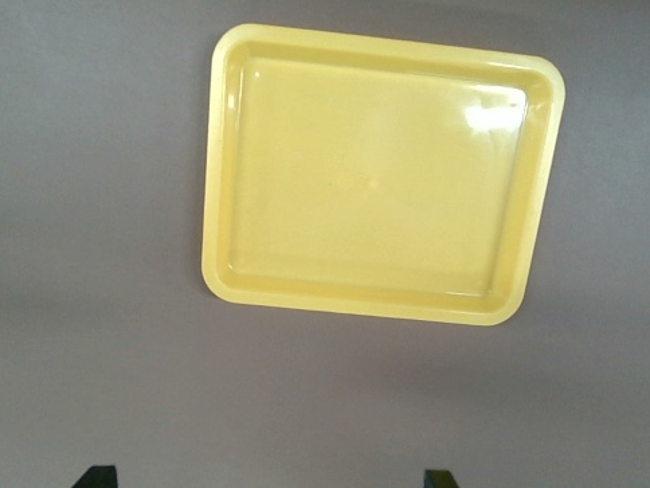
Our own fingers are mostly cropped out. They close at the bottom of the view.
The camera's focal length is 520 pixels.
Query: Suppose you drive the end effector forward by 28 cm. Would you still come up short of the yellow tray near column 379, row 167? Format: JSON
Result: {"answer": true}
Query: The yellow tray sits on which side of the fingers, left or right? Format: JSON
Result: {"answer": "right"}
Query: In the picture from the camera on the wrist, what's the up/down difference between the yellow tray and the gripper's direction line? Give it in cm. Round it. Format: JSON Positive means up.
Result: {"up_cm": 14}
